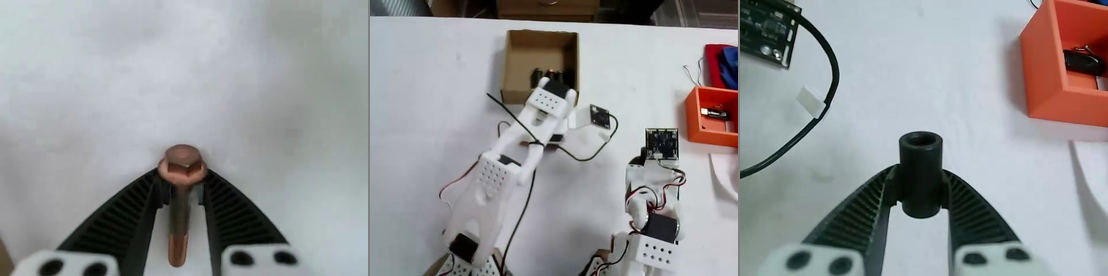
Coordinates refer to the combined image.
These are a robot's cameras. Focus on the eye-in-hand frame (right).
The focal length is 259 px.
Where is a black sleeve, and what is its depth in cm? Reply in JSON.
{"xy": [921, 161], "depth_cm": 11.9}
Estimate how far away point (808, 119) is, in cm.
21.1
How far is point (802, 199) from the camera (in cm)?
18.8
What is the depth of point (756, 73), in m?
0.22
